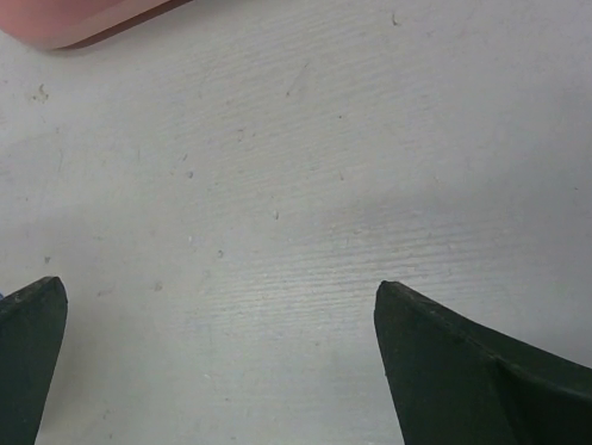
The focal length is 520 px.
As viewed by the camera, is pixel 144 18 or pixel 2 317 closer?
pixel 2 317

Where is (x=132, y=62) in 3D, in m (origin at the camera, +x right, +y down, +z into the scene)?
(-0.109, -0.107, 0.334)

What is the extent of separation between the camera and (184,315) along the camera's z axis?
0.281 meters

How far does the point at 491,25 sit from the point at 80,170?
0.254 metres

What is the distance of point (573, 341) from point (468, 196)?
72 millimetres

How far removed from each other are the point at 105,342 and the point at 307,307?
0.421 feet

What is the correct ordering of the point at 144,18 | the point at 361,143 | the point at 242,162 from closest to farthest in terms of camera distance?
1. the point at 361,143
2. the point at 242,162
3. the point at 144,18

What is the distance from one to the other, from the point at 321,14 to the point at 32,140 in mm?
222

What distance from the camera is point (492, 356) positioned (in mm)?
93

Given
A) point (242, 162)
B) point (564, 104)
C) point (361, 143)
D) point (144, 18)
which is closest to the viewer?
point (564, 104)

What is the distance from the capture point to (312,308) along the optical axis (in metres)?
0.256

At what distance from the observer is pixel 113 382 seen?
28.8cm

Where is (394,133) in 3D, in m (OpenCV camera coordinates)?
(0.047, -0.044, 0.261)

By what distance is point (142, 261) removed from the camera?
0.979 feet

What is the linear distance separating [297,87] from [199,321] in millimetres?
138

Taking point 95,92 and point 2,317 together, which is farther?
point 95,92

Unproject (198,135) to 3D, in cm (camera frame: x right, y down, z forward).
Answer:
(-5.8, -5.2, 30.3)

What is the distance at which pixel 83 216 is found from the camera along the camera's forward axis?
32.3 centimetres

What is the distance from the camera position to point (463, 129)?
0.818 ft

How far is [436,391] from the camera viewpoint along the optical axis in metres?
0.110

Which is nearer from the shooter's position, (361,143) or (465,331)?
(465,331)

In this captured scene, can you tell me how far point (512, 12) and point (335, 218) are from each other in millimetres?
125

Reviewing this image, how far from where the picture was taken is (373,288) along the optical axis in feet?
0.815
